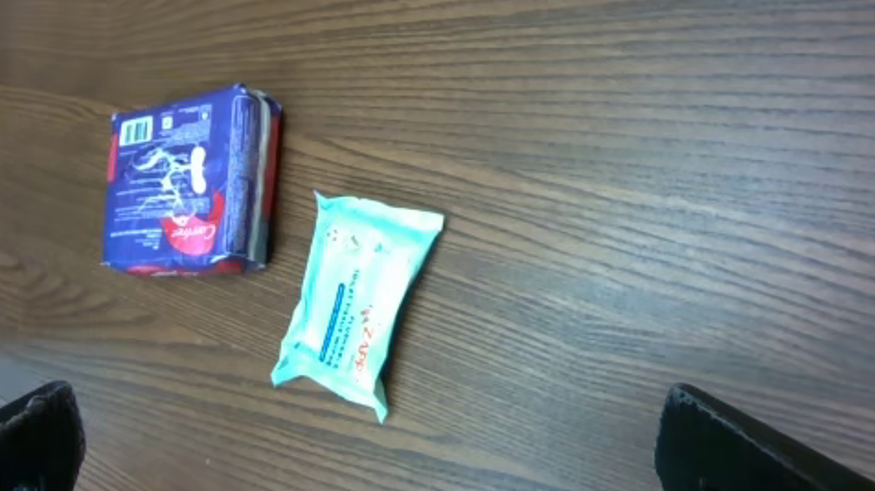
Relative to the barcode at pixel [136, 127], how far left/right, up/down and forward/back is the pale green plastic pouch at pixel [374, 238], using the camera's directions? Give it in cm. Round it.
17cm to the right / 8cm down / 7cm back
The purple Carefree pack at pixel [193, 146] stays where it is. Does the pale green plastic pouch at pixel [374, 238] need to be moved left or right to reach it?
Left
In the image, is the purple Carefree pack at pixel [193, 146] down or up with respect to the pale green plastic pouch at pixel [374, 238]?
Up
